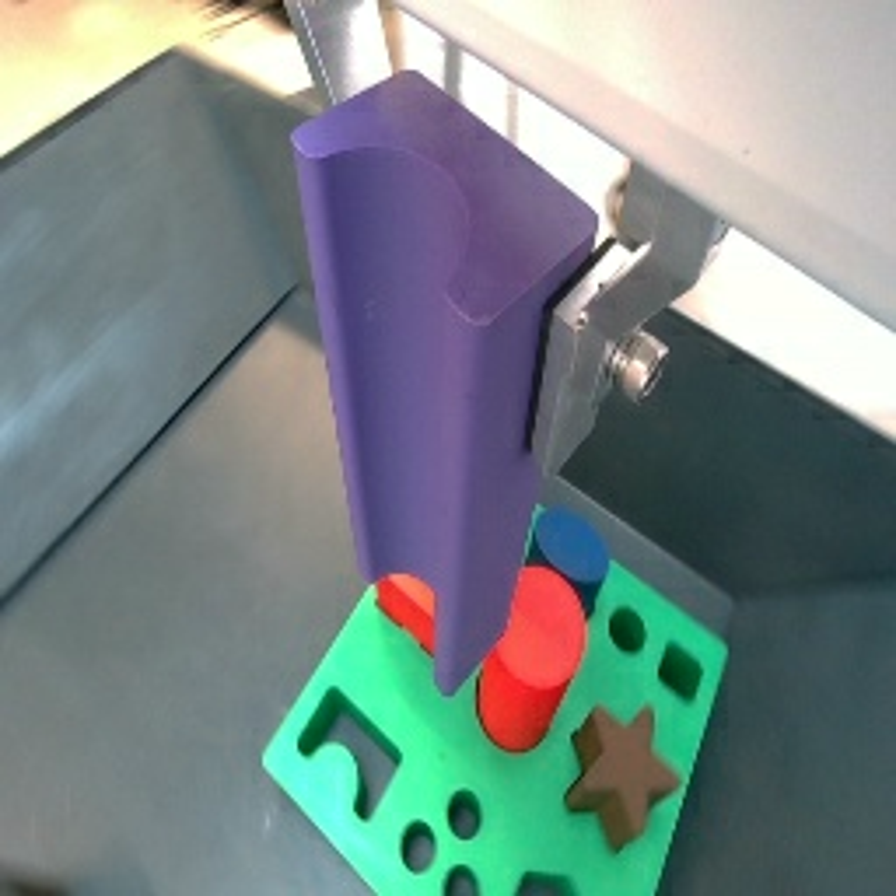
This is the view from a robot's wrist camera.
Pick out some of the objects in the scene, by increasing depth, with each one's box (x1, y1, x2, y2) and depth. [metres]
red cylinder: [476, 567, 588, 752]; 0.271 m
brown star block: [567, 707, 679, 850]; 0.297 m
red block: [378, 574, 434, 654]; 0.352 m
green shape sorting board: [262, 564, 728, 896]; 0.361 m
blue cylinder: [528, 508, 609, 616]; 0.361 m

